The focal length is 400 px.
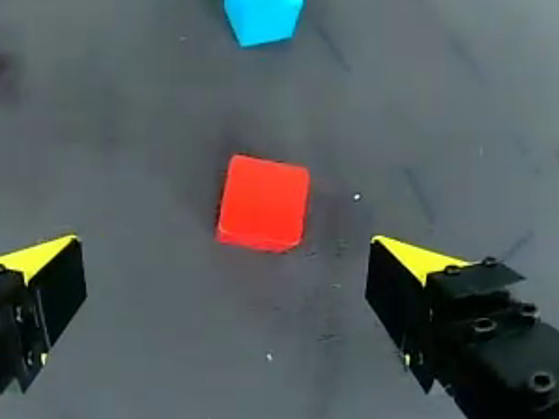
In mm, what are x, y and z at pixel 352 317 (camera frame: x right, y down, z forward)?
(33, 49, 172)

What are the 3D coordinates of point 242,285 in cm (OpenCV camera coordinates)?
(-1.5, 3.3, 16.7)

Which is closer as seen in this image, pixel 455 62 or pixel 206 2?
pixel 206 2

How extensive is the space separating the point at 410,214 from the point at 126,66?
158 millimetres

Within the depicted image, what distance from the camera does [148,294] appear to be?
0.520ft

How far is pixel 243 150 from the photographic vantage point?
7.02 inches

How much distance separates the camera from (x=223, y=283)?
16.5 centimetres

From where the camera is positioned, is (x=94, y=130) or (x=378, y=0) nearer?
(x=94, y=130)

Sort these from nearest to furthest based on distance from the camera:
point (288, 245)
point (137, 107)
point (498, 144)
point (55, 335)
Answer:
point (55, 335)
point (288, 245)
point (137, 107)
point (498, 144)

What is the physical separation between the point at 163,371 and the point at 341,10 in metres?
0.21

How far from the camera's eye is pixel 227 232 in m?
0.14

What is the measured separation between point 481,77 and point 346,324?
0.17 meters

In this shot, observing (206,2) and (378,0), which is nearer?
(206,2)

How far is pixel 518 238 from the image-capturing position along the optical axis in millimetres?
196

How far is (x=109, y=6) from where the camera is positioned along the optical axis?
180 mm

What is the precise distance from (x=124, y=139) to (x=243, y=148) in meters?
0.06

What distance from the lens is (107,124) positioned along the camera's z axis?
0.553 feet

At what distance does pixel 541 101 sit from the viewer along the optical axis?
0.723ft

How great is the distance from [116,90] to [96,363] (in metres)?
0.13

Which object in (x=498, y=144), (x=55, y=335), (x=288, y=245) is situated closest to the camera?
(x=55, y=335)

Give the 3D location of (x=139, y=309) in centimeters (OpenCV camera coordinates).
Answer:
(-5.7, 4.5, 15.7)

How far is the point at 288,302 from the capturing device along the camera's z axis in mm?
168

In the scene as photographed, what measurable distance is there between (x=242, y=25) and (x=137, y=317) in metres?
0.14
